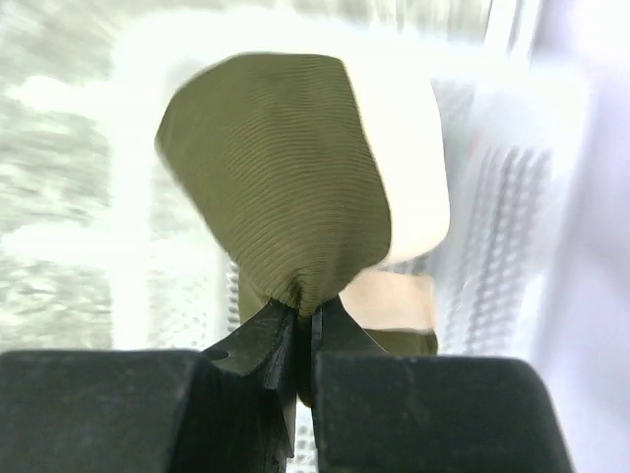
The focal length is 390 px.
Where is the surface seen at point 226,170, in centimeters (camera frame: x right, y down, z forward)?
(-3.1, -2.1, 12.7)

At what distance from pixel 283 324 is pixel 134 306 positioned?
315 mm

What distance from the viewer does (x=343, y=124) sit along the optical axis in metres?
0.134

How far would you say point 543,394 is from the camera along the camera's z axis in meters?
0.033

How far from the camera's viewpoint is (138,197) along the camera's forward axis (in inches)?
13.28

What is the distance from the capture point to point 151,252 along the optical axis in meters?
0.347

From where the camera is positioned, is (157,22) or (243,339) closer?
(243,339)

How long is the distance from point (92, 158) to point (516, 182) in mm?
341

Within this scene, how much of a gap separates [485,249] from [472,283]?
0.031m

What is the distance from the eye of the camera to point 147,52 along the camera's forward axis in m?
0.314

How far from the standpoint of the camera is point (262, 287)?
0.114 metres

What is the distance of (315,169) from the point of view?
12.3 cm

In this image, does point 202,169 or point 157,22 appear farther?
point 157,22

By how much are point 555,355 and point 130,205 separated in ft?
1.183

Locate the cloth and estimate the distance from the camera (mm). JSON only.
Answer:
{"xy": [281, 177], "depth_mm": 120}

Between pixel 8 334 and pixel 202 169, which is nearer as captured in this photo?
pixel 202 169

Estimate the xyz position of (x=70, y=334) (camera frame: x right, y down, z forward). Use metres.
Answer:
(-0.239, 0.094, 0.362)

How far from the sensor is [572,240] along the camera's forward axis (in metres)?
0.269
